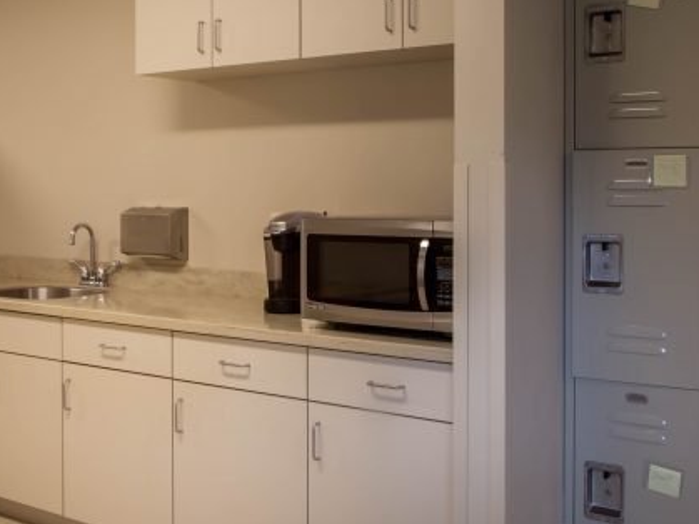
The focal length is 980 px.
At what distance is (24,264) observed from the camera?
4512 mm

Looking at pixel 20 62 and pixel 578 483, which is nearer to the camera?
pixel 578 483

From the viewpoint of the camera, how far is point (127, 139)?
4.13 m

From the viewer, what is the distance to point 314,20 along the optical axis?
3.15 metres

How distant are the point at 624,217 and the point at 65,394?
197 centimetres

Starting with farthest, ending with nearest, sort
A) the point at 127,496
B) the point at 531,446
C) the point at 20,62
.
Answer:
1. the point at 20,62
2. the point at 127,496
3. the point at 531,446

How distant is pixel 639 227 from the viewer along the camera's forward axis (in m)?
2.70

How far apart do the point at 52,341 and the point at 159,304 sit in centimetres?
39

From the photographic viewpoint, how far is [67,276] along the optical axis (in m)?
4.35

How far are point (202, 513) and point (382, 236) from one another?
3.49ft

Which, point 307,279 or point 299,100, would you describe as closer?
point 307,279

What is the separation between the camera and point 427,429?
8.47ft

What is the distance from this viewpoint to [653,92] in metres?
2.66

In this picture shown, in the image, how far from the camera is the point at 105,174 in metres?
4.21

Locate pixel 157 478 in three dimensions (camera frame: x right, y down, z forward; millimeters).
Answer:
(-617, 694, 3168)

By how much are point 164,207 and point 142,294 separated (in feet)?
1.20

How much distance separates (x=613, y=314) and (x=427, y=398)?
23.2 inches

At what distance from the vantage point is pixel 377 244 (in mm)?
2739

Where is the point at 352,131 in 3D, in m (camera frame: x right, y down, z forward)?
(0.01, -0.46, 3.47)

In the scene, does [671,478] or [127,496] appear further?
[127,496]

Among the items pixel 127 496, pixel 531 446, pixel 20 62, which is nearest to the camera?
pixel 531 446

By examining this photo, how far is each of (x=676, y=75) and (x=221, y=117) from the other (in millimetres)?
1817

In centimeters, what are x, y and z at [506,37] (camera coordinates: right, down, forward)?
(38, -54, 236)
